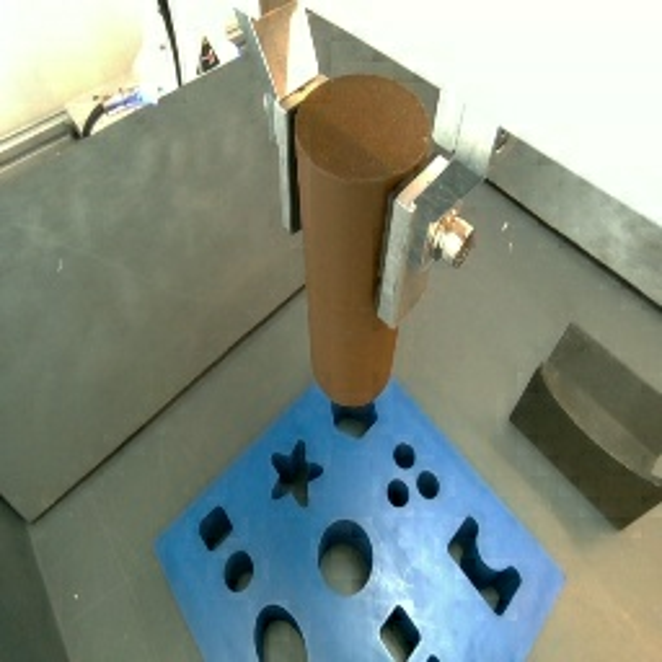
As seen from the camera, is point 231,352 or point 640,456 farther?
point 231,352

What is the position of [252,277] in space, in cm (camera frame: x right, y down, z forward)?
(-8.2, -4.9, 47.1)

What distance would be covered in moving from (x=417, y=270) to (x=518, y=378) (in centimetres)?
38.3

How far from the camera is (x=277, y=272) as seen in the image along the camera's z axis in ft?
1.600

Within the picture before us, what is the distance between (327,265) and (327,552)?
10.86 inches

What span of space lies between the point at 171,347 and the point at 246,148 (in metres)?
0.185

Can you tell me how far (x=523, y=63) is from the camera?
1.807 feet

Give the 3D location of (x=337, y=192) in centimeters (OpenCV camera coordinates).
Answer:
(0.4, -2.9, 11.3)

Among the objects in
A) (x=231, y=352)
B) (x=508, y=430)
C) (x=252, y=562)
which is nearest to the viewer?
(x=252, y=562)

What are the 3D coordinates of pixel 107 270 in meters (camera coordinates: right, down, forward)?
(-0.211, -0.047, 0.393)

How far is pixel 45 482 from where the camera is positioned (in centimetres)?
37.6

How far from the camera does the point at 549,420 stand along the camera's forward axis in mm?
383

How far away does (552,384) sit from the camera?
373 millimetres

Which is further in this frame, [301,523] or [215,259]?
[215,259]

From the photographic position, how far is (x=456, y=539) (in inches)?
13.67

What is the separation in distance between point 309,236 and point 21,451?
0.365 m

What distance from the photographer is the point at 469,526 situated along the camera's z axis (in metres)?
0.336

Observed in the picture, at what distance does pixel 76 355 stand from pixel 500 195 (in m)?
0.571

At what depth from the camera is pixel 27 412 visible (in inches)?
14.25

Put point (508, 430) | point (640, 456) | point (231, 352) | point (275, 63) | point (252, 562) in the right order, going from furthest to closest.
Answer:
point (231, 352) → point (508, 430) → point (640, 456) → point (252, 562) → point (275, 63)

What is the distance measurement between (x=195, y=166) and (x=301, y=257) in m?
0.145

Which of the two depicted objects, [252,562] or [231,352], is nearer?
[252,562]

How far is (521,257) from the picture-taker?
538 mm
